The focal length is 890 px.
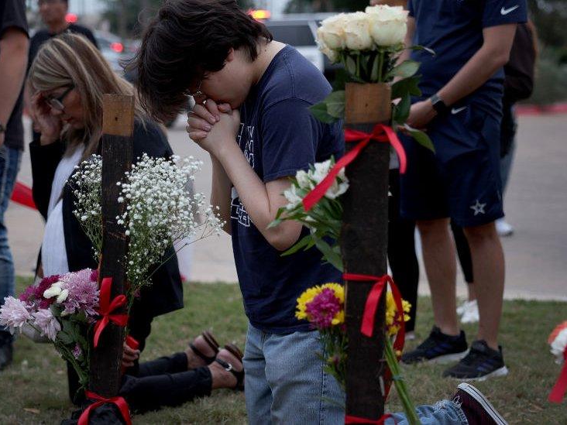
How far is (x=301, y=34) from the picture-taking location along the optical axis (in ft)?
51.6

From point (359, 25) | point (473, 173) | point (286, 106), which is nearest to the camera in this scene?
point (359, 25)

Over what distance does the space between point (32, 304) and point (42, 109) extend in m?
1.15

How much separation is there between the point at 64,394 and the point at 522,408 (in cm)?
199

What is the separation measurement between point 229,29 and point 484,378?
89.7 inches

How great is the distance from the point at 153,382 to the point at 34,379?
0.75 metres

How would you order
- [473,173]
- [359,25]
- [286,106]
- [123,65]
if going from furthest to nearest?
[473,173]
[123,65]
[286,106]
[359,25]

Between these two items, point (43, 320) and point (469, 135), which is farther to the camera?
point (469, 135)

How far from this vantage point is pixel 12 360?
4400mm

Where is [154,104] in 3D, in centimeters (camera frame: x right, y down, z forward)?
(-35, -29, 242)

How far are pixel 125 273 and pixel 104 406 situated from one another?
0.39m

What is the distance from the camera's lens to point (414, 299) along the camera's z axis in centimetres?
468

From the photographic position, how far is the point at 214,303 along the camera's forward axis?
5.52 m

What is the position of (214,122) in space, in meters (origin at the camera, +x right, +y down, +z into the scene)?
(-0.18, -0.24, 2.39)

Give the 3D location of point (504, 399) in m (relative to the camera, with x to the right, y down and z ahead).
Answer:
(0.93, 0.79, 3.77)

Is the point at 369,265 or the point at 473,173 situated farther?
the point at 473,173

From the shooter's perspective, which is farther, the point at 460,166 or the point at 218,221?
the point at 460,166

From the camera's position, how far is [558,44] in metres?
38.0

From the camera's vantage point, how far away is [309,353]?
96.0 inches

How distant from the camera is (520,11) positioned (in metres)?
3.77

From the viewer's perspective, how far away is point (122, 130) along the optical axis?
2.50 meters

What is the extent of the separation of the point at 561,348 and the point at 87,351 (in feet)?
4.70

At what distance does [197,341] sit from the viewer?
4177 mm
